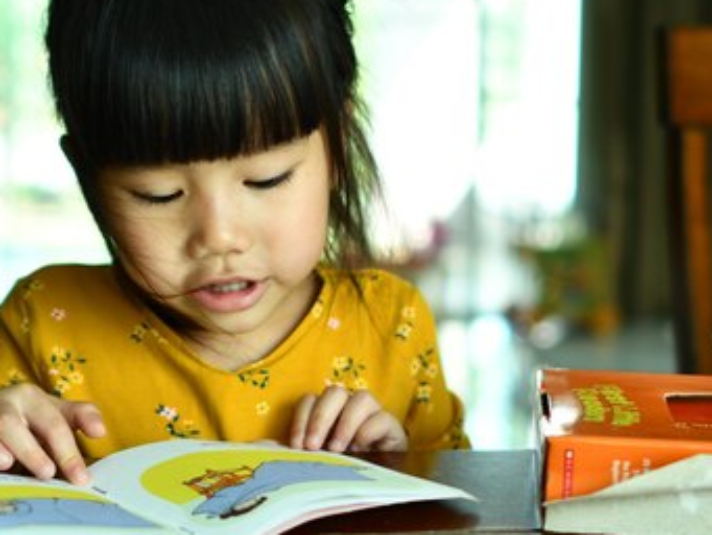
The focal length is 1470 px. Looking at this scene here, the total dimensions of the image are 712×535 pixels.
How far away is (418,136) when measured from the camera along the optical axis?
468cm

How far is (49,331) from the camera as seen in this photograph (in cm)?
112

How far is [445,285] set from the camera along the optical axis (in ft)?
15.5

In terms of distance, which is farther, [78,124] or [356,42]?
[356,42]

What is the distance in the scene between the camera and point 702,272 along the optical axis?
1252 mm

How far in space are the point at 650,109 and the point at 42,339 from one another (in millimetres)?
3763

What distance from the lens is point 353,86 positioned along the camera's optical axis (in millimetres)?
1051

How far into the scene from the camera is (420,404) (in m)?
1.18

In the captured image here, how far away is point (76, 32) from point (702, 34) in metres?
0.58

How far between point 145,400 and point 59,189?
3495mm

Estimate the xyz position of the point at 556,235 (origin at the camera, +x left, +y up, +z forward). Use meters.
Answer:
(-0.61, 0.10, 4.49)

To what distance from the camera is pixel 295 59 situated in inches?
37.1

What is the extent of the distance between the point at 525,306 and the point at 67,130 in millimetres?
3532

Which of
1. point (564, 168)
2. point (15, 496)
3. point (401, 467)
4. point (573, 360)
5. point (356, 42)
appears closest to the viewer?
point (15, 496)

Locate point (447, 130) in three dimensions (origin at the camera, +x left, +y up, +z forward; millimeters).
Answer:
(-293, 437, 4704)

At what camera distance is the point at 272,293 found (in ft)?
3.45

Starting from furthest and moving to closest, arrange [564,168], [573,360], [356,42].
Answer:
[564,168] → [573,360] → [356,42]

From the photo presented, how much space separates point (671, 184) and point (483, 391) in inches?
95.1

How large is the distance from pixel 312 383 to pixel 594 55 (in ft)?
12.1

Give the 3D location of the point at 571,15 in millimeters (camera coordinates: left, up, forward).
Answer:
(-684, 802, 4707)

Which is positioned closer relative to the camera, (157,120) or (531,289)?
(157,120)

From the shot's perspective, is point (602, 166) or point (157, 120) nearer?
point (157, 120)

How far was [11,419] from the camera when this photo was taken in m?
0.83
